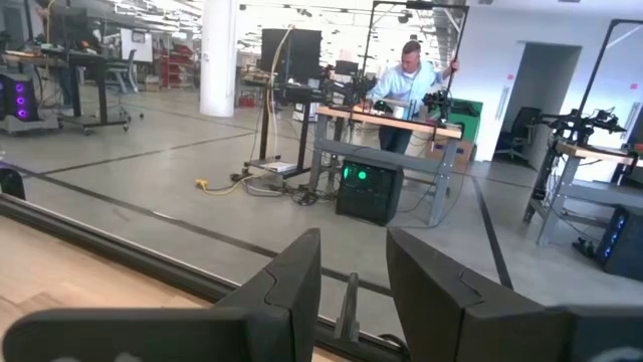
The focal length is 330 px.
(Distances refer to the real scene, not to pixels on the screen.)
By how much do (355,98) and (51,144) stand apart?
329.1 centimetres

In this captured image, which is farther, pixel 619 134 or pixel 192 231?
pixel 619 134

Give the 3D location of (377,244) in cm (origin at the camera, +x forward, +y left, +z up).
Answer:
(237.6, -39.8, -45.7)

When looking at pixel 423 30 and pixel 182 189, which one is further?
pixel 423 30

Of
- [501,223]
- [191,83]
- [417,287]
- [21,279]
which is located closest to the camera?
[417,287]

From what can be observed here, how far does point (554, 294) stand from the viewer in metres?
2.031

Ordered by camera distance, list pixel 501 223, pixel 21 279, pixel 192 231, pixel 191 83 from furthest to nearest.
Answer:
pixel 191 83
pixel 501 223
pixel 192 231
pixel 21 279

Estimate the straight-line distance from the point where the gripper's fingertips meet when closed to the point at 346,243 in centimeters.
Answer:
227.0

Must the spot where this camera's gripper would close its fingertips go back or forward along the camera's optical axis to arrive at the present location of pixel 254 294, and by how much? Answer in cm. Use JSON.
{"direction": "back", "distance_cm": 4.6}

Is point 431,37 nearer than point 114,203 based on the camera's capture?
No

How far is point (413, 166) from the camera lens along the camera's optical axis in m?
2.665

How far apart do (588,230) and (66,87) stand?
573.6 centimetres

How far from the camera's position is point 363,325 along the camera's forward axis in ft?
5.140

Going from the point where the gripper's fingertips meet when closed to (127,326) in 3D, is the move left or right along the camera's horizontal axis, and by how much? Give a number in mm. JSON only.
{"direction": "left", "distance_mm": 32}

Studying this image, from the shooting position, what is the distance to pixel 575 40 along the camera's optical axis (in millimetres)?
4546

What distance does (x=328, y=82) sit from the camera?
2.862 metres

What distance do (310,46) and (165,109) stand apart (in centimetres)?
363.4

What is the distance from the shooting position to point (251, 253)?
6.741 feet

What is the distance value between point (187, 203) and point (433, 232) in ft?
6.613

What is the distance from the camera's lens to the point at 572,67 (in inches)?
184.37

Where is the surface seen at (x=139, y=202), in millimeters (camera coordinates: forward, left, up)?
(2506, 1416, -160)

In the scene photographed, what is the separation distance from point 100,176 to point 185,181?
706mm

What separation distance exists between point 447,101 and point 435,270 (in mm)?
2982

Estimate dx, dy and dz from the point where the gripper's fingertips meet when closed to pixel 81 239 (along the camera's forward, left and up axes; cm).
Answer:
(31.0, 32.3, -5.7)

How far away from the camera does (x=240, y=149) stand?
14.320ft

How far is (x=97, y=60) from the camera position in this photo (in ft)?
12.938

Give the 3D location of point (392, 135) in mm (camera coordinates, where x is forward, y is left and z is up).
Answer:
(3068, -656, 438)
